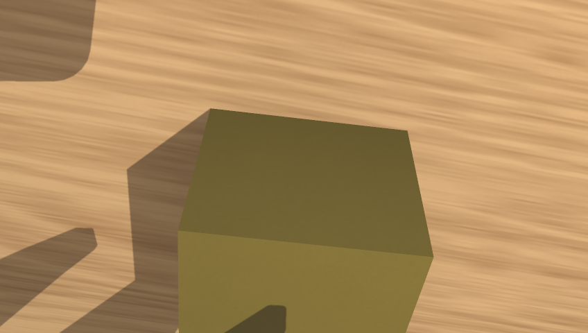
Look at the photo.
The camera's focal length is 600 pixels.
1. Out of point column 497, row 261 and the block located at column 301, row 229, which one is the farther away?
Point column 497, row 261
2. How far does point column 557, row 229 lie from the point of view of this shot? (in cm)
15.4 centimeters
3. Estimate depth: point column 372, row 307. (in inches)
4.5 inches
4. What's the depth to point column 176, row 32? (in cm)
12.4 centimeters
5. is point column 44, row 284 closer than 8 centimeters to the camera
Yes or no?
No
